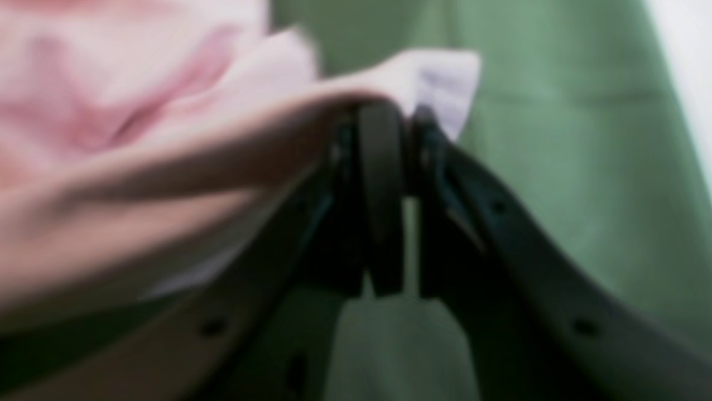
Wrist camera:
- extra depth of pixel column 589, row 10 over pixel column 405, row 351: 0.063m.
- estimated depth of pixel column 675, row 229: 0.290m.
- camera depth of pixel column 266, row 294: 0.067m.
- pixel column 628, row 229 depth: 0.293m.
- pixel column 676, row 154 distance from lens: 0.305m.
